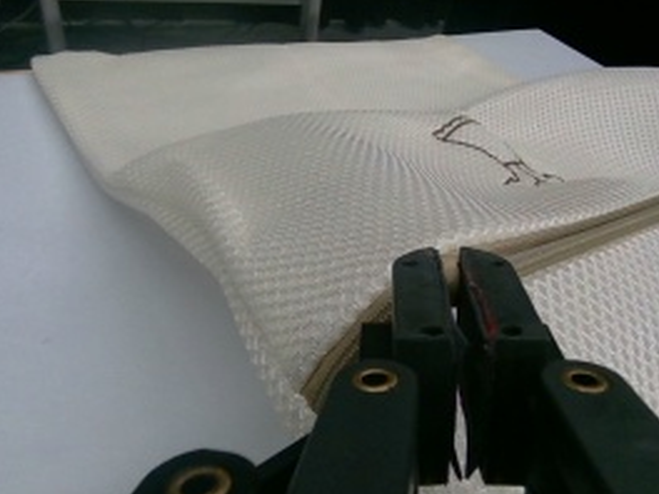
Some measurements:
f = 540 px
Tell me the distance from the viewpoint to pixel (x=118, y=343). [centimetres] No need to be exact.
23 centimetres.
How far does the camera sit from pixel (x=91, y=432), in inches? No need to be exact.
8 inches.
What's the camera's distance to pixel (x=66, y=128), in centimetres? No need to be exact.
34 centimetres.
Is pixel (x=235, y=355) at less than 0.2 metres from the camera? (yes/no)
No.
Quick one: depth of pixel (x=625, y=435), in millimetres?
56 millimetres.
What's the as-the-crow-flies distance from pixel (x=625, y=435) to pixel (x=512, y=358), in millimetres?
19 millimetres.
